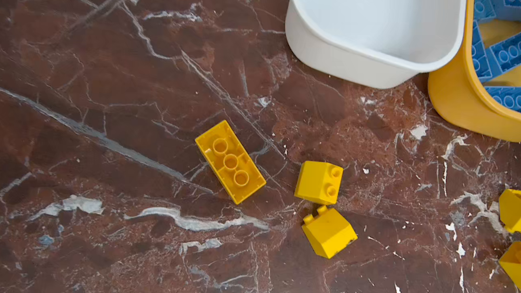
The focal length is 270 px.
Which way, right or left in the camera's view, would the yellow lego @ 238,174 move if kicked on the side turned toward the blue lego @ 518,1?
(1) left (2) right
(1) left
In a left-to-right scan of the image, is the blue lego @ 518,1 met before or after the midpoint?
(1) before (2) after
(2) after
